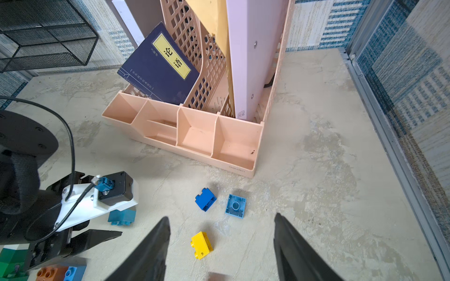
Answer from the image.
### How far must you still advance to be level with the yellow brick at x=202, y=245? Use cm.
roughly 9.2 centimeters

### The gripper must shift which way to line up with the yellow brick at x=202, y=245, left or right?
left

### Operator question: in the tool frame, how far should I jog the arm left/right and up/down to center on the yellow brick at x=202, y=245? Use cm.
left by 3.4 centimeters, down by 16.5 centimeters

